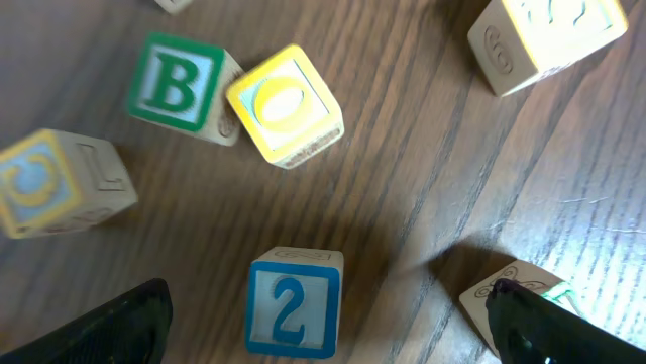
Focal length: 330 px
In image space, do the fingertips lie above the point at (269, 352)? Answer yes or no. yes
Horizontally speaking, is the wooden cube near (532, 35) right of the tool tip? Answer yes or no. yes
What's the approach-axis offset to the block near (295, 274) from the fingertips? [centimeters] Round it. 1cm
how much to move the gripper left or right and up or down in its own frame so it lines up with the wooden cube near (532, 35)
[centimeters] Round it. right: 7cm and up: 7cm
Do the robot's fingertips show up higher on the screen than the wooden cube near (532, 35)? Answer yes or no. no
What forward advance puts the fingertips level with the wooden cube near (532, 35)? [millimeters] 41mm
